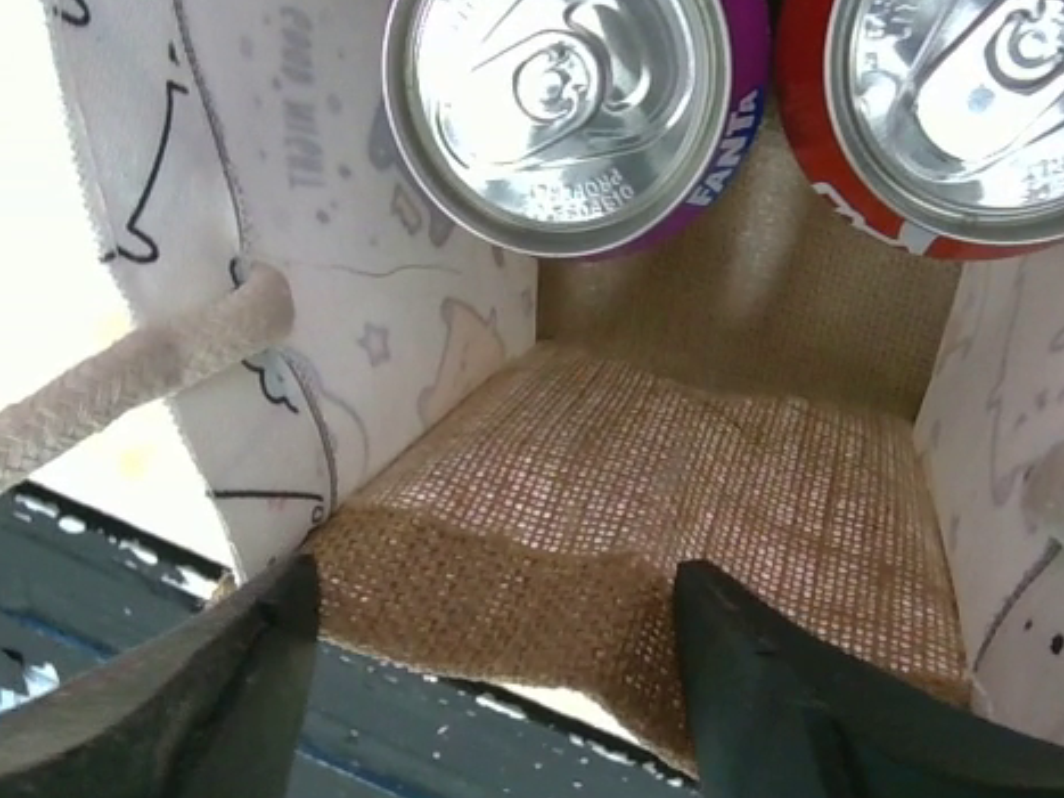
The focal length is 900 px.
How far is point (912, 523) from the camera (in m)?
0.186
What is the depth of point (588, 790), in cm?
34.5
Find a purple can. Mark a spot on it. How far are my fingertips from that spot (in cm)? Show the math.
Where the fingertips would meet: pixel (499, 564), depth ≈ 14.9 cm
Purple can: pixel (579, 30), depth ≈ 13.3 cm
Ahead = object depth − fingertip depth = 13.3 − 14.9 = -1.6 cm
Right of the fingertips ≈ 1.2 cm
Down from the fingertips ≈ -8.2 cm
Distance = √(ahead² + right² + down²) = √((-1.6)² + 1.2² + (-8.2)²) = 8.4 cm
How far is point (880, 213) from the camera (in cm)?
13.7
